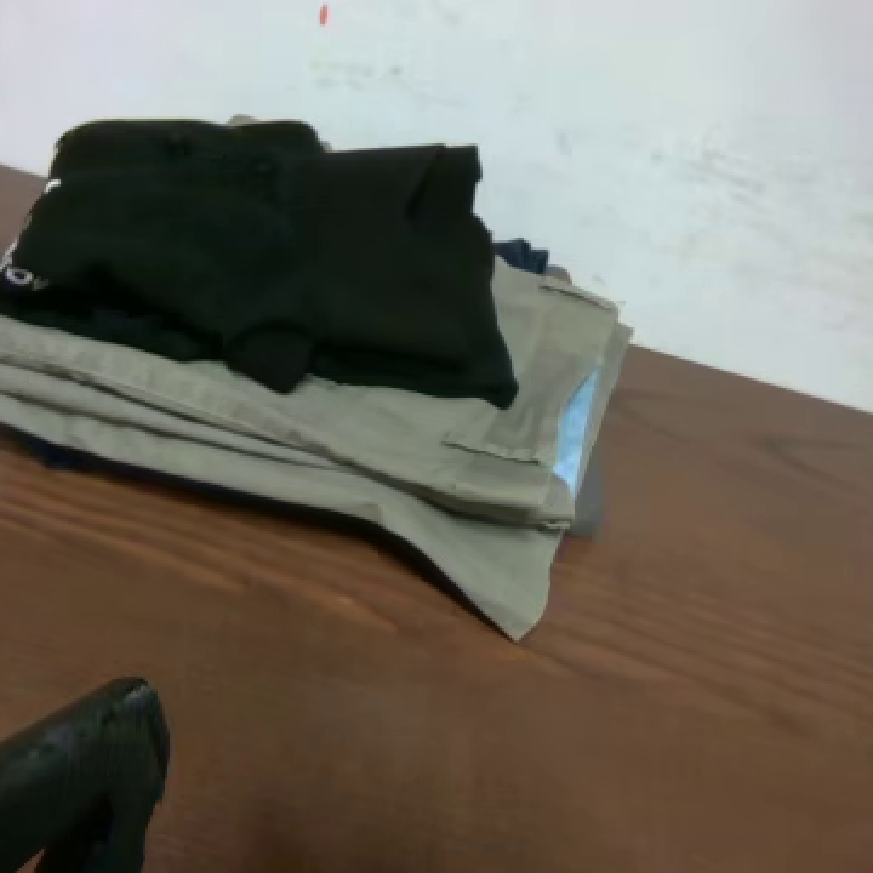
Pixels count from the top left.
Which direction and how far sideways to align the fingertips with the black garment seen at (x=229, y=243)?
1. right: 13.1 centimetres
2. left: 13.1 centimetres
2
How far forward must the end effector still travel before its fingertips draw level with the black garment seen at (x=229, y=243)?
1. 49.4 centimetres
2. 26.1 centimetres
2
